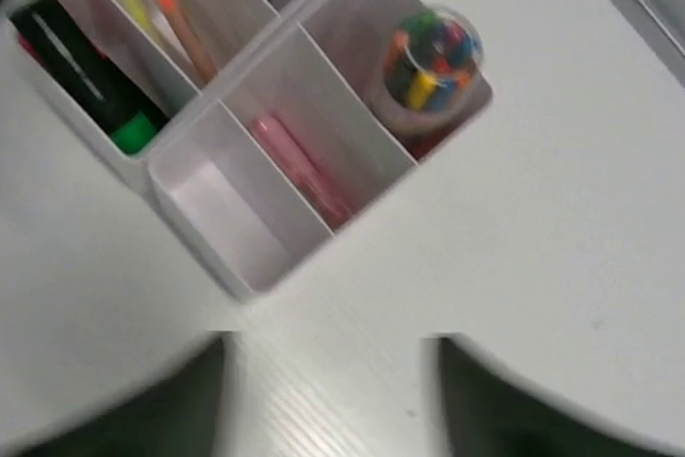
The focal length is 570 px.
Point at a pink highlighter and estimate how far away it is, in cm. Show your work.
Pixel: (267, 129)
Opposite edges: (258, 119), (345, 222)
Apparent size = √((345 − 258)² + (222 − 119)²) = 135 px
Real size ≈ 8.6 cm
Distance from the camera = focal length × real size / apparent size = 570 × 8.6 / 135 = 36.3 cm
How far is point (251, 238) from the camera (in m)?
0.37
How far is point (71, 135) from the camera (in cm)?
35.7
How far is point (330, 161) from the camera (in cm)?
35.8
